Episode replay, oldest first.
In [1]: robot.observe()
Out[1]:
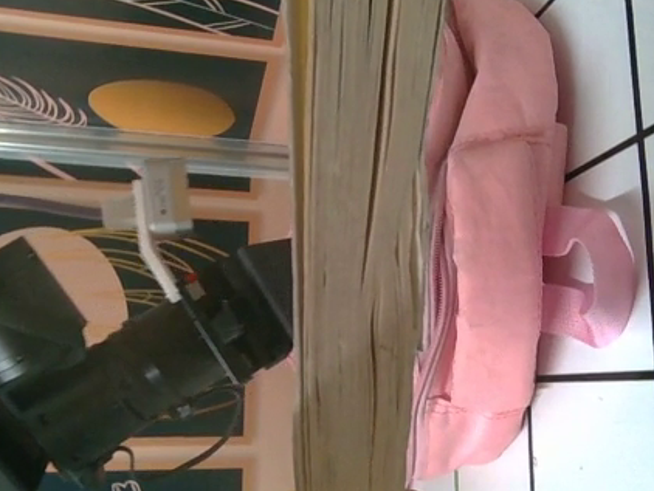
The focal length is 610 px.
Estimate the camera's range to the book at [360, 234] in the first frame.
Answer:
That's 6.2 cm.
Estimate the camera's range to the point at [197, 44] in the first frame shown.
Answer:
Its depth is about 64.1 cm.
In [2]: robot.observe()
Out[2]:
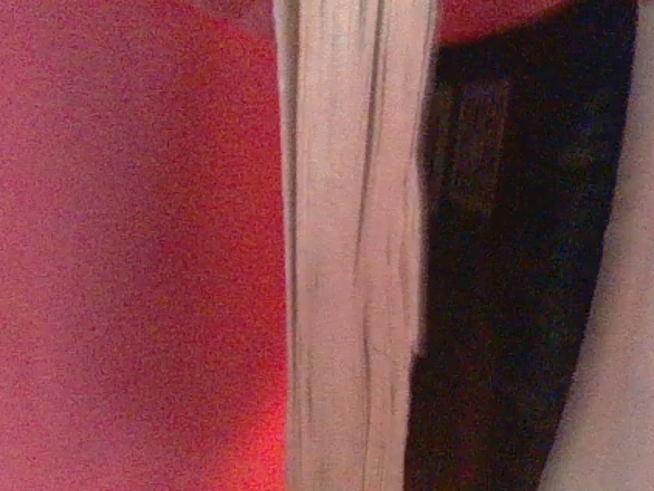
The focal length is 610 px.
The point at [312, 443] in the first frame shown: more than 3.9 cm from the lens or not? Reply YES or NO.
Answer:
YES
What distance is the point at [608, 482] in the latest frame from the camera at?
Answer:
7.6 cm or so.
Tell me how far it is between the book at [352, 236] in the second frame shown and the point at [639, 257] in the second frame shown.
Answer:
Roughly 3.8 cm in a straight line.
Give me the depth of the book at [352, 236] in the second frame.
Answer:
6.2 cm from the camera.
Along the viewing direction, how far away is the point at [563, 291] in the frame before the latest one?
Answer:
Roughly 29.2 cm.
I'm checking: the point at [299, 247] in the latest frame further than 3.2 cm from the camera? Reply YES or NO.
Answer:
YES
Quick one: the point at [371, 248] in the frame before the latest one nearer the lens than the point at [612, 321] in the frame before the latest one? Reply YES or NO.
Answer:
YES
